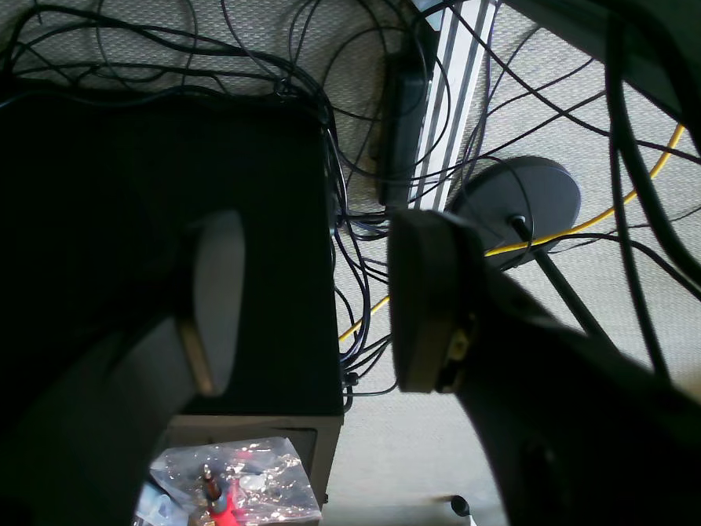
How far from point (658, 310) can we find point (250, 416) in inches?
41.30

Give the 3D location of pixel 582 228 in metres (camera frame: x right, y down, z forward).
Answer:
(0.434, -0.064, 0.827)

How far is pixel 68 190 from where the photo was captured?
37.8 cm

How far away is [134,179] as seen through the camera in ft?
1.321

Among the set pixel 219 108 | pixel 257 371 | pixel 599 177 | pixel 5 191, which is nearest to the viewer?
pixel 257 371

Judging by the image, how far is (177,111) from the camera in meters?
0.529

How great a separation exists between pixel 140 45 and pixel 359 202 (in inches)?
14.48

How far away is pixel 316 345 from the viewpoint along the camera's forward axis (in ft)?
0.894

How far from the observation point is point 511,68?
63.8 cm

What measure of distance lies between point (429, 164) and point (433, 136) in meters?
0.043

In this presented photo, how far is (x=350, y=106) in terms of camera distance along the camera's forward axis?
606mm

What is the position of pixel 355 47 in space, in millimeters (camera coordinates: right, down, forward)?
(5, -283, 561)

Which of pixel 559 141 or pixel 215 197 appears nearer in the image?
pixel 215 197

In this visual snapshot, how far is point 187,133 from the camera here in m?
0.483

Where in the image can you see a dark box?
(51, 235)

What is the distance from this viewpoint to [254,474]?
0.269 m

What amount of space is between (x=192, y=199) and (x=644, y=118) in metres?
0.725

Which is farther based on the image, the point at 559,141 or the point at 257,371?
the point at 559,141
